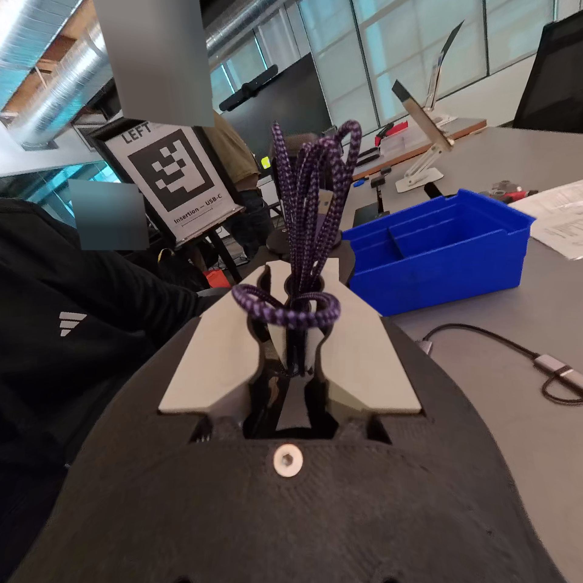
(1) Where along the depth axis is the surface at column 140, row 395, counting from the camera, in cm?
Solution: 6.5 cm
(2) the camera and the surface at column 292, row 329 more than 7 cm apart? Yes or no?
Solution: yes
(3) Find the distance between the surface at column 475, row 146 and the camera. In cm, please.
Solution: 110.7 cm
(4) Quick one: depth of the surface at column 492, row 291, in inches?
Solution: 14.1 in
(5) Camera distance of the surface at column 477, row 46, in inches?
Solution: 137.2 in
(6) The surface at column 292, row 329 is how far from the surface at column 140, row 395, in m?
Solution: 0.094 m
